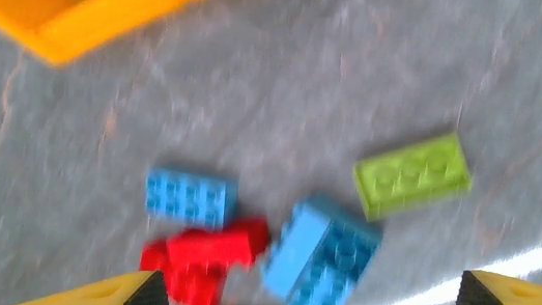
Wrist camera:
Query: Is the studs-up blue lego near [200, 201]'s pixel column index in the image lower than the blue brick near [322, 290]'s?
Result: Yes
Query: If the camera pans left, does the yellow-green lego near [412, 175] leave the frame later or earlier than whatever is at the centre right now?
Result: Earlier
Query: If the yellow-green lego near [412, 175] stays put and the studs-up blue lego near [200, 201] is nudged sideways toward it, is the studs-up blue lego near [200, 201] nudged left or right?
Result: Right
